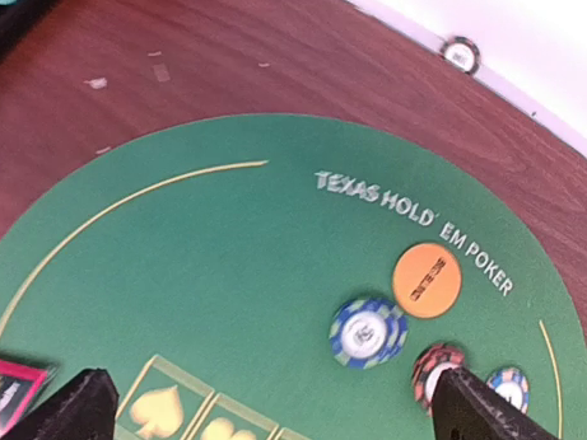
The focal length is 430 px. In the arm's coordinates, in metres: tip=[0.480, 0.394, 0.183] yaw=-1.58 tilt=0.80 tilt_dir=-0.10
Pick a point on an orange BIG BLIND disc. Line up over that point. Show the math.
Orange BIG BLIND disc: at (427, 271)
Where the gripper would land: (251, 362)
Offset right in the image ~ 0.117 m
Offset up in the image ~ 0.052 m
Image right, in the arm's axes = (cos(yaw), sin(yaw)) = (cos(-1.58), sin(-1.58)) = (-0.009, -1.000)
Image up, in the arm's axes = (-sin(yaw), cos(yaw)) = (1.000, -0.009)
Move = offset right * image right + offset up * image up = 0.117 * (-0.009, -1.000) + 0.052 * (1.000, -0.009) = (0.051, -0.117) m
Goal = tip + move = (0.480, 0.394) + (0.051, -0.117) = (0.531, 0.277) m
Length of the move = sqrt(0.051**2 + (-0.117)**2) = 0.128 m
Lined up already (within 0.02 m)? 0.128 >= 0.02, so no
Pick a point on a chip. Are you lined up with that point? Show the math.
Chip: at (508, 382)
Where the gripper would land: (251, 362)
Offset right in the image ~ 0.173 m
Offset up in the image ~ -0.031 m
Image right, in the arm's axes = (cos(yaw), sin(yaw)) = (cos(-1.58), sin(-1.58)) = (-0.009, -1.000)
Image up, in the arm's axes = (-sin(yaw), cos(yaw)) = (1.000, -0.009)
Move = offset right * image right + offset up * image up = 0.173 * (-0.009, -1.000) + (-0.031) * (1.000, -0.009) = (-0.033, -0.173) m
Goal = tip + move = (0.480, 0.394) + (-0.033, -0.173) = (0.447, 0.221) m
Length of the move = sqrt((-0.033)**2 + (-0.173)**2) = 0.176 m
Lined up (within 0.02 m)? 0.176 >= 0.02, so no
